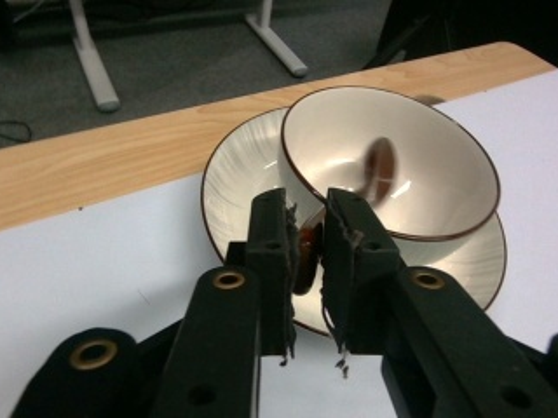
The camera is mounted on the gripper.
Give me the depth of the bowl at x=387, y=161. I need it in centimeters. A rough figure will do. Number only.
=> 23
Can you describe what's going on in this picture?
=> A dark two-fingered gripper reaches over a table, with a small reddish-brown object between its fingertips. Just beyond it, a cream bowl with a brown rim rests tilted on a matching plate. The table is light wood partly covered by a white surface, and grey flooring and pale furniture legs show in the background.
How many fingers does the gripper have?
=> Two
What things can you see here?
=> A gripper, a bowl, a plate, a small reddish-brown object, a table, a white covering and furniture legs
